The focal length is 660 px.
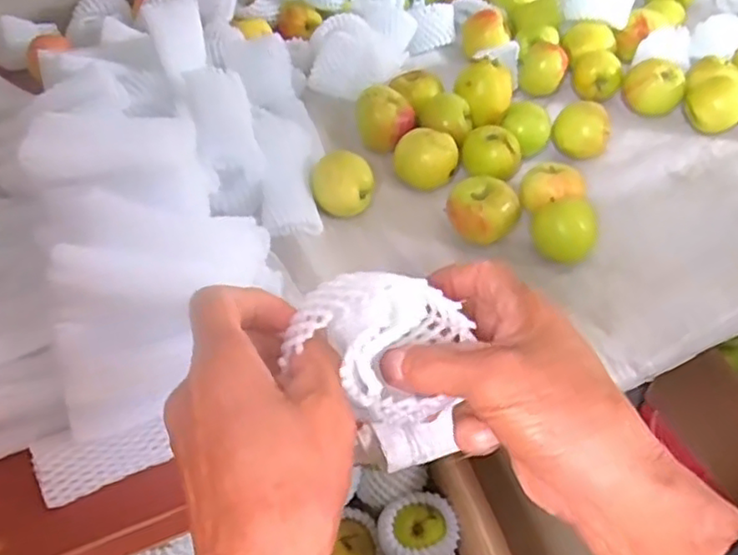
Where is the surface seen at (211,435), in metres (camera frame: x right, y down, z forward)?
(-0.063, 0.063, 0.265)

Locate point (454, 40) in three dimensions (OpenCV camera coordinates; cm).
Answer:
(11.6, -31.9, 89.4)

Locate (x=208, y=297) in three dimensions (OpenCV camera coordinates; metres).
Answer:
(-0.073, 0.009, 0.301)

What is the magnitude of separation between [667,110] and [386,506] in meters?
0.56

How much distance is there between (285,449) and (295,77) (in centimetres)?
56.0

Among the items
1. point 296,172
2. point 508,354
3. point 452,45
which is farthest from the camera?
point 452,45

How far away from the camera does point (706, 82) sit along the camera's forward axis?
0.76m

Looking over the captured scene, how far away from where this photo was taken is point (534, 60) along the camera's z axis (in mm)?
817

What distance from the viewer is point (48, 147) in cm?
50.0

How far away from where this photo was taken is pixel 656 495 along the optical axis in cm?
25.8

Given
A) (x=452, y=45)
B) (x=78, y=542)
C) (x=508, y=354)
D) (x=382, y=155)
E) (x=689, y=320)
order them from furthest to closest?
(x=452, y=45)
(x=382, y=155)
(x=689, y=320)
(x=78, y=542)
(x=508, y=354)

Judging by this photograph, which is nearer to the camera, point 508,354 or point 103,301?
point 508,354

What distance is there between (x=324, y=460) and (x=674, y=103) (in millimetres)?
695

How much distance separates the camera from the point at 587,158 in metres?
0.72

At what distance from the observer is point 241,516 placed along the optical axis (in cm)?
25.1

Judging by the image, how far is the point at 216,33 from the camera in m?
0.79

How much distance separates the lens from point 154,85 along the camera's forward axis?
0.66m

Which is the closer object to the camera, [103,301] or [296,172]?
[103,301]

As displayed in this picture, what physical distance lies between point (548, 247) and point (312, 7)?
499 mm

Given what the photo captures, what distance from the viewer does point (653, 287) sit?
1.894ft

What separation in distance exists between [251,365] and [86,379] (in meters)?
0.22

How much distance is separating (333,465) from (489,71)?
0.59 metres

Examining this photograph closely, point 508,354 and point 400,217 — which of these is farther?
point 400,217
